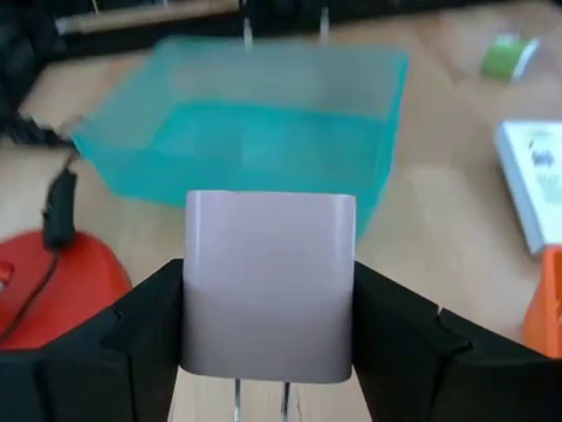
- I want to know how far the teal bin is from the camera.
- Its depth is about 407mm.
- How wide is the small white charger block from the gripper's point of view?
- I'd estimate 38mm.
- how far away is the small white charger block from the camera in this shot
- The small white charger block sits about 83mm away.
- dist the teal bin at 266,117 to the small white charger block at 268,256?
- ~345mm
